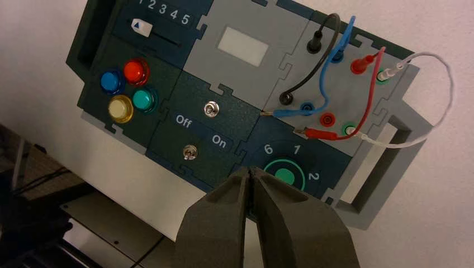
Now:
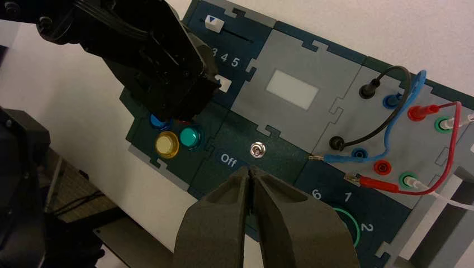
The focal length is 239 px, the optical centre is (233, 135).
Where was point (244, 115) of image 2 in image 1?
[197, 75]
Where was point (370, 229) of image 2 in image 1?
[317, 177]
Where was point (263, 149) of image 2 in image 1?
[216, 108]
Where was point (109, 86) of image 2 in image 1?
[58, 53]
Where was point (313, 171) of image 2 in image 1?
[265, 127]
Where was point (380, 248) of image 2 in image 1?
[325, 193]
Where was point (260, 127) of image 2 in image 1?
[213, 86]
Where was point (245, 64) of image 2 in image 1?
[196, 21]
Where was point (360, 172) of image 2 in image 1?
[307, 125]
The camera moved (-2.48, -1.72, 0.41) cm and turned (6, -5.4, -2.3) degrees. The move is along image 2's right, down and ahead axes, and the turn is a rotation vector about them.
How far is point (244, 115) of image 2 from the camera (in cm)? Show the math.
Match in image 1: (197, 75)
Lens distortion: small
With the camera's turn undone = (197, 75) rotated by (-6, 5.4, 2.3) degrees = (222, 101)
Disparity in x = 222 - 244 = -22 px
Pixels from centre = 222 - 233 = -11 px
Depth = (focal length × move right - pixels from centre × move ahead) / disparity = (239 × (-2.48) - (-11) × 0.41) / (-22) = (-592.72 - (-4.51)) / (-22) = -588.21 / (-22) = 26.7 cm
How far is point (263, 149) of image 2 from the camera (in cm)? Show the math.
Match in image 1: (216, 108)
Lens distortion: small
With the camera's turn undone = (216, 108) rotated by (-6, 5.4, 2.3) degrees = (239, 133)
Disparity in x = 239 - 263 = -24 px
Pixels from centre = 239 - 233 = 6 px
Depth = (focal length × move right - pixels from centre × move ahead) / disparity = (239 × (-2.48) - 6 × 0.41) / (-24) = (-592.72 - 2.46) / (-24) = -595.18 / (-24) = 24.8 cm
